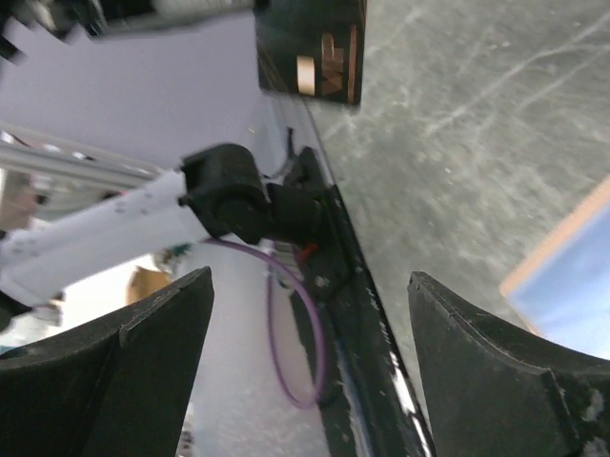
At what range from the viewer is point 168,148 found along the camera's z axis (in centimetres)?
71.6

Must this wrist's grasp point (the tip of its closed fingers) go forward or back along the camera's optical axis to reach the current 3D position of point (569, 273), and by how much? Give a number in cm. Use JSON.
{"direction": "forward", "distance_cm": 6.9}

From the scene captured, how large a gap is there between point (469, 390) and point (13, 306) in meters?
0.458

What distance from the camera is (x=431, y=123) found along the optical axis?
353mm

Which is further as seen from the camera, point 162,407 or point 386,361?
point 386,361

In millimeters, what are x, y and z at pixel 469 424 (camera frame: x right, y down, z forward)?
(34, 41, 84)

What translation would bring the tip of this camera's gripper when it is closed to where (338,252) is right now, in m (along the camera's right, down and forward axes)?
(0.033, 0.007, 0.270)

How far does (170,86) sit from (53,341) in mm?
616

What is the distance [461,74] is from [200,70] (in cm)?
42.1

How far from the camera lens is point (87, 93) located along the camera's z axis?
2.026ft

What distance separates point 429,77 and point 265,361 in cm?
38.4

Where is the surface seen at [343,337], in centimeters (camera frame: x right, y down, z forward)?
(3.8, 10.6, 40.1)

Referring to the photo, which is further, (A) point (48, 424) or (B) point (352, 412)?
(B) point (352, 412)

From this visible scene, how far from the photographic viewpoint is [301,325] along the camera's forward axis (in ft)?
1.525

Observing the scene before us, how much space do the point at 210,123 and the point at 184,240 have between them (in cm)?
34.2

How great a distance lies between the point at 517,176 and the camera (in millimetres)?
273

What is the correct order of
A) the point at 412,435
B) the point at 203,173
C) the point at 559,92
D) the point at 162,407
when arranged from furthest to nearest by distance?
the point at 203,173
the point at 412,435
the point at 559,92
the point at 162,407

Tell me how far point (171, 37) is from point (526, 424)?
637 mm

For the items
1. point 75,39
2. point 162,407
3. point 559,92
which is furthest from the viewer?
point 75,39

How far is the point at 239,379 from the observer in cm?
58.6

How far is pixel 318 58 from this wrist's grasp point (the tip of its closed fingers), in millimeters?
86

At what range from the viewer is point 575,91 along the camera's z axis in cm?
24.8

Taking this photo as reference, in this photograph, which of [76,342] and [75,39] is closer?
[76,342]

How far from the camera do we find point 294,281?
0.485 meters

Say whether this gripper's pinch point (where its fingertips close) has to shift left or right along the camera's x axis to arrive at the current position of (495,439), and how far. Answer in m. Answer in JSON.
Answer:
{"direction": "right", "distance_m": 0.032}

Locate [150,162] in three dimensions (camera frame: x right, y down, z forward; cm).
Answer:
(-26.9, -11.5, 73.1)

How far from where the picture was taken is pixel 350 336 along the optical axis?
39.2 cm
